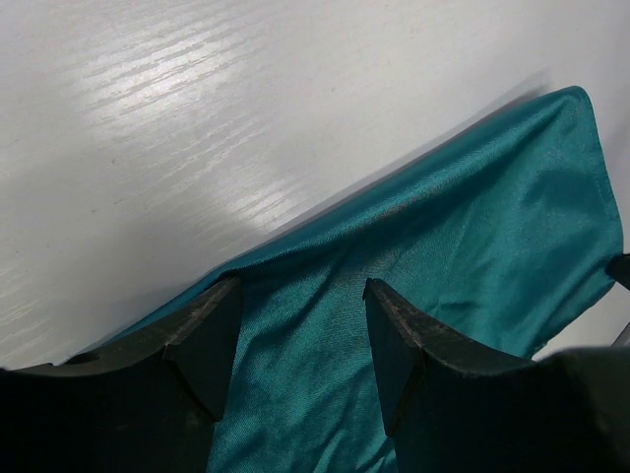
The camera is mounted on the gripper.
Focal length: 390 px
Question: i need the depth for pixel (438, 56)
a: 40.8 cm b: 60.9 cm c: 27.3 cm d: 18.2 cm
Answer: d

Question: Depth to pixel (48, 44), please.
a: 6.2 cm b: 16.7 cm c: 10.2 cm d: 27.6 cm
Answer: c

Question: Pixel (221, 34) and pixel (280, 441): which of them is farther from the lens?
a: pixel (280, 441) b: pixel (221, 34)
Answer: a

